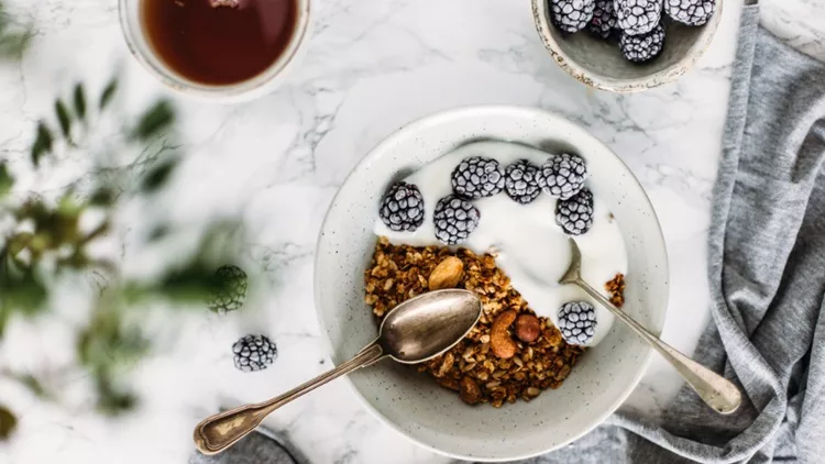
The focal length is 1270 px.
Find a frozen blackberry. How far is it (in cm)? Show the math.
Pixel: (402, 207)
Endpoints: (400, 230), (403, 181)
Apparent size = sqrt((403 - 400)**2 + (230 - 181)**2) = 49 px
Actual size ~ 2.4 cm
Depth = focal length * actual size / apparent size = 1270 * 2.4 / 49 = 62.2 cm
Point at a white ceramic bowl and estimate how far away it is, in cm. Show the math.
Pixel: (420, 390)
Endpoints: (394, 136), (572, 440)
Apparent size = sqrt((572 - 394)**2 + (440 - 136)**2) = 352 px
Actual size ~ 17.5 cm
Depth = focal length * actual size / apparent size = 1270 * 17.5 / 352 = 63.1 cm
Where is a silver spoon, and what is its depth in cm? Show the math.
Pixel: (395, 342)
Endpoints: (195, 445), (479, 300)
Apparent size = sqrt((479 - 195)**2 + (445 - 300)**2) = 319 px
Actual size ~ 15.9 cm
Depth = focal length * actual size / apparent size = 1270 * 15.9 / 319 = 63.3 cm
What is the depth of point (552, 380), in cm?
64.8
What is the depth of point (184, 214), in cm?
67.1
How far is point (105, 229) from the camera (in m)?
0.676
